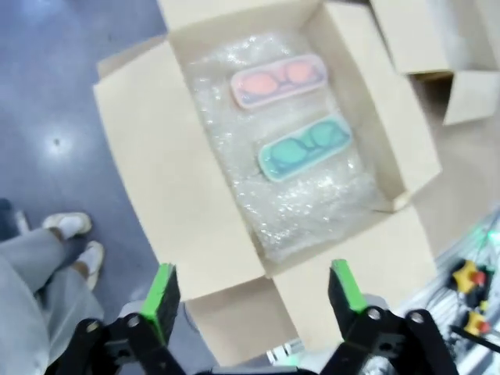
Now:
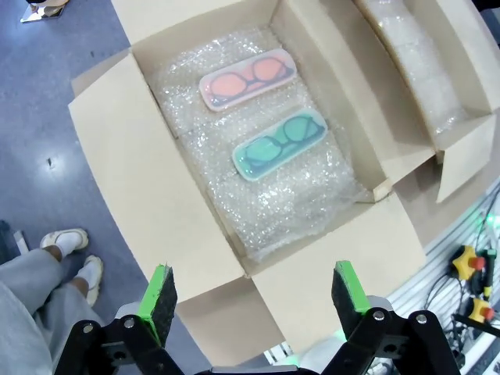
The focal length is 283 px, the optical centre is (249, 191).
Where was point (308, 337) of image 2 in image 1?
[322, 338]
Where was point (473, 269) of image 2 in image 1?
[471, 282]
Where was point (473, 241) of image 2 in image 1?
[473, 256]
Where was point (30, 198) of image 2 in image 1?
[34, 178]
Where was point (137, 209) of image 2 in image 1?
[164, 201]
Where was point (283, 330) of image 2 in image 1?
[298, 331]
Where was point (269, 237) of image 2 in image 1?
[288, 238]
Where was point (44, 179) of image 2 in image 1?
[50, 159]
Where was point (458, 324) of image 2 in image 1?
[453, 335]
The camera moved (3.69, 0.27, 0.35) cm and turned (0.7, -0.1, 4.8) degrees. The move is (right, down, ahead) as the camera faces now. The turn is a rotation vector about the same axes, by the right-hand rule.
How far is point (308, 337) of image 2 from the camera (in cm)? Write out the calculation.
In image 1: (322, 338)
Lens distortion: too large to triangulate
Estimated depth ~ 32.3 cm
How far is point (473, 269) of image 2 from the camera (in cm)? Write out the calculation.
In image 1: (471, 282)
Lens distortion: too large to triangulate
Estimated depth ~ 63.1 cm
